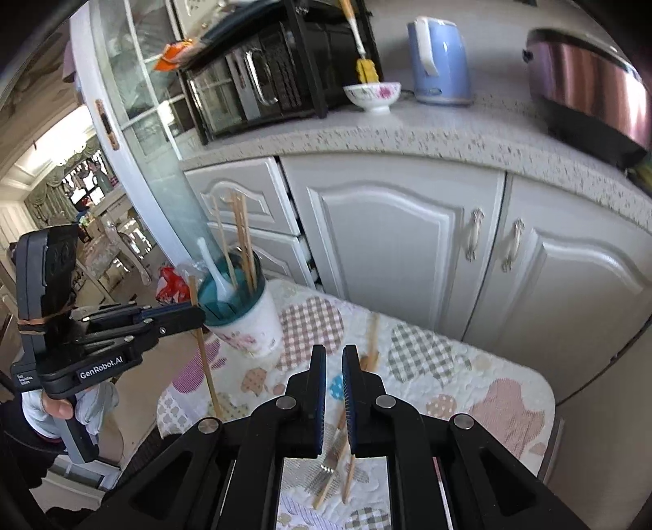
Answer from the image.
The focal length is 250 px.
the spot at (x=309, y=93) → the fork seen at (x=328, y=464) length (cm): 66
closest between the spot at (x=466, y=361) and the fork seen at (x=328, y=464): fork seen at (x=328, y=464)
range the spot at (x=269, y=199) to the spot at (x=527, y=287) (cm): 60
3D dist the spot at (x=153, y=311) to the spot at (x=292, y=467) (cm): 26
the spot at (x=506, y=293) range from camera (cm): 41
